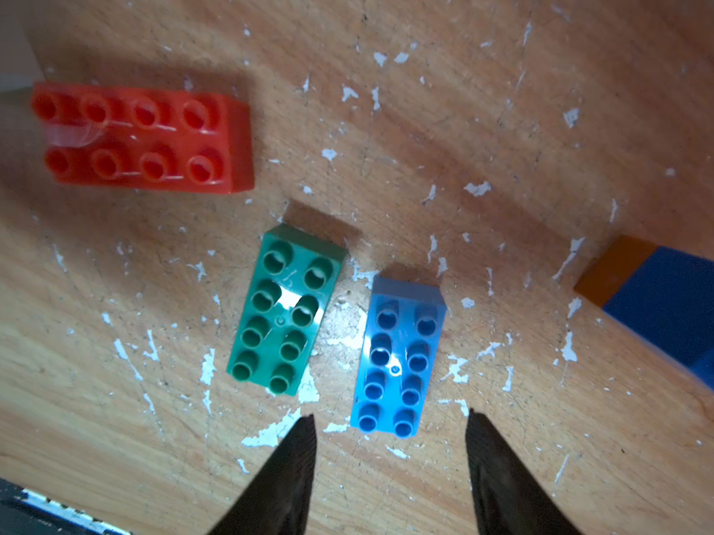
1. Treated as a south-up map, would the red brick at pixel (143,139) lie to the south of the green brick at pixel (282,311)?
yes
2. If the robot pushed the green brick at pixel (282,311) sideways toward the red brick at pixel (143,139), would it push to the right or left, as seen by the camera?
left
3. If your gaze crosses the photo side to side and lands on the green brick at pixel (282,311) later than the red brick at pixel (143,139), which edge is it heading toward, left or right?
right
4. Trimming the image upward from its lower edge, which of the green brick at pixel (282,311) or the red brick at pixel (143,139) is the last to be trimmed off?
the red brick
